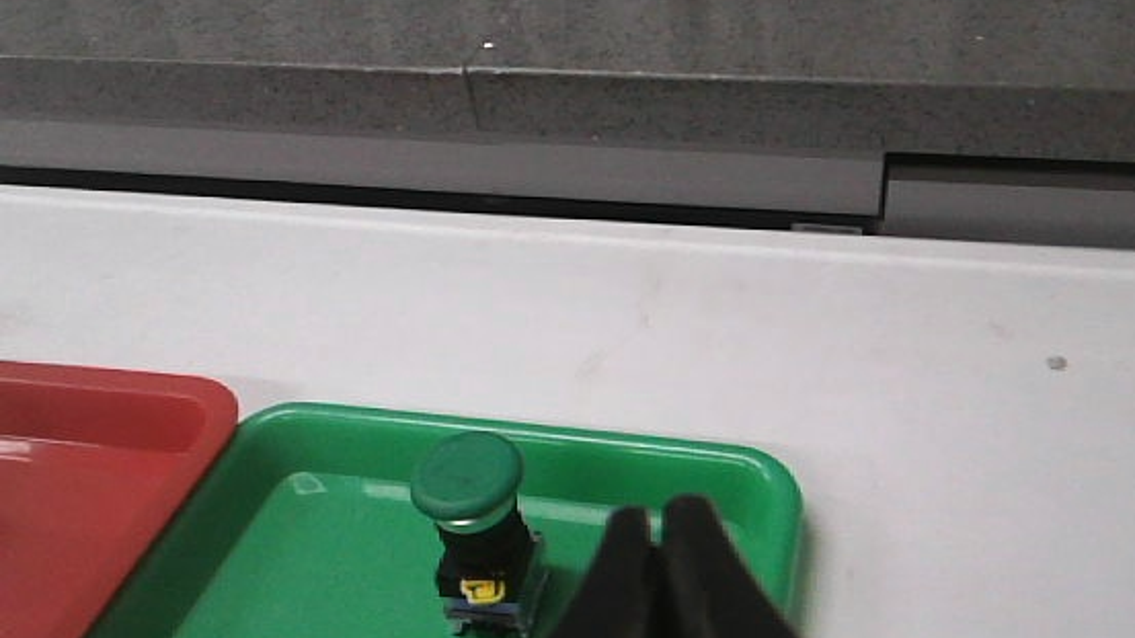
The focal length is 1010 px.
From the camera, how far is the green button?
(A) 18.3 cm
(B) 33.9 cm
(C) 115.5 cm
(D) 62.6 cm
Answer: B
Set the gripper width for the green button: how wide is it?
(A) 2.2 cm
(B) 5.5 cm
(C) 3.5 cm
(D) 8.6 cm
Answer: C
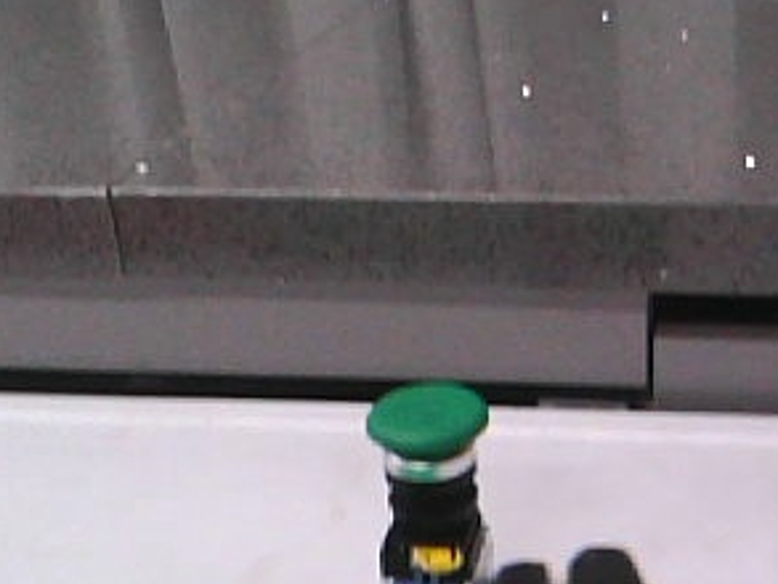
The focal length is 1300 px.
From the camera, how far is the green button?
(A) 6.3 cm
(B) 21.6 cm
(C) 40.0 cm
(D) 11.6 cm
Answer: C
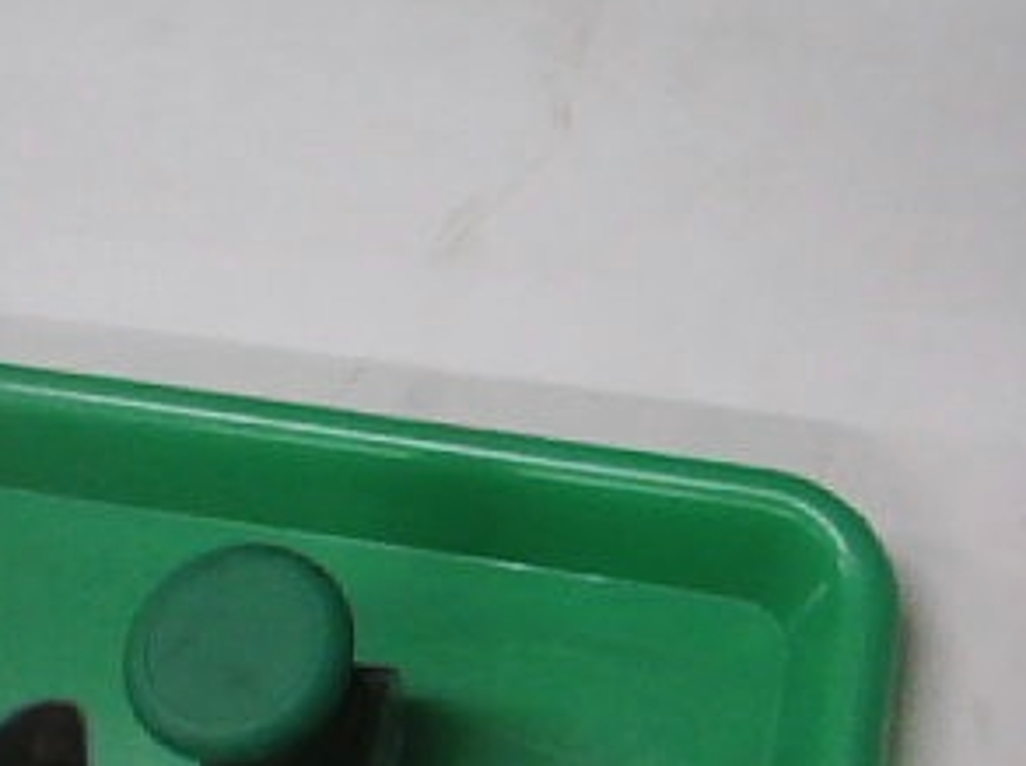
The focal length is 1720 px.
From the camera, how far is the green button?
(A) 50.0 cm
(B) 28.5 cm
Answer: B
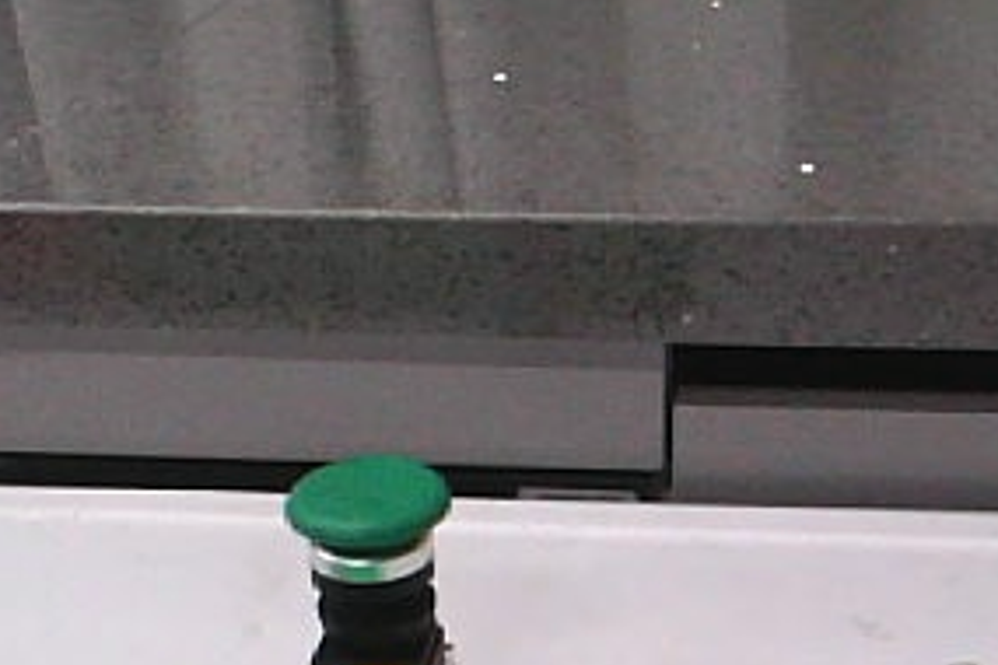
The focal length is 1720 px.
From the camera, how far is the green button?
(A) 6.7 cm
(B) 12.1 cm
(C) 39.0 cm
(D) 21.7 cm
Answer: C
